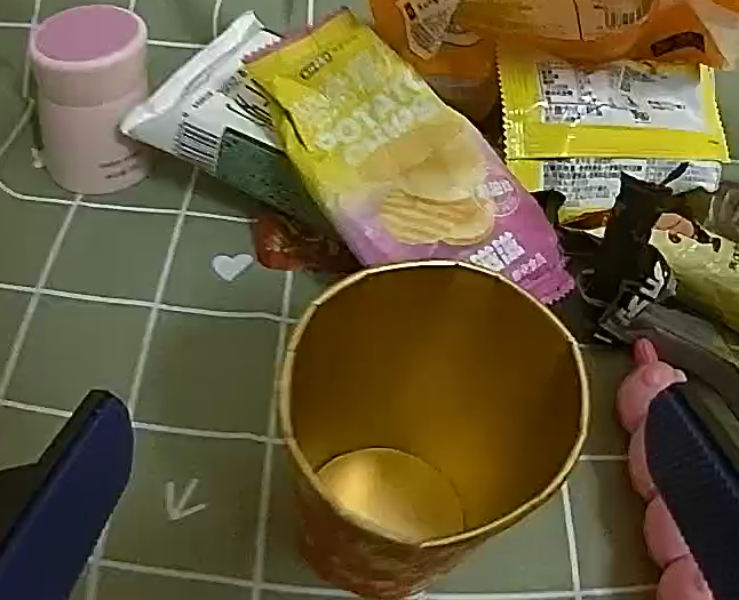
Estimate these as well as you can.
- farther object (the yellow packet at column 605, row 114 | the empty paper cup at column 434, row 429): yellow packet
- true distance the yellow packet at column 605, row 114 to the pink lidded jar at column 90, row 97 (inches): 7.8
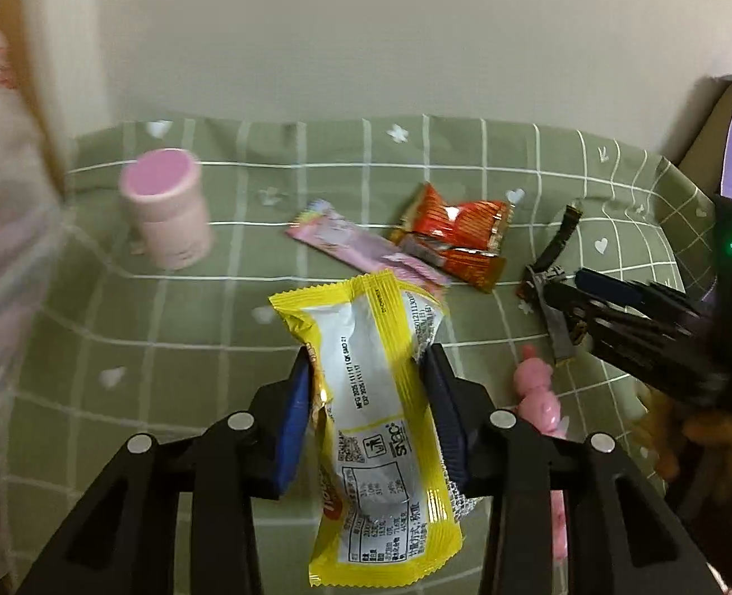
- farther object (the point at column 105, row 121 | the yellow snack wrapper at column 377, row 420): point at column 105, row 121
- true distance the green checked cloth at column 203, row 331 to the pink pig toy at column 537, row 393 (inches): 8.1
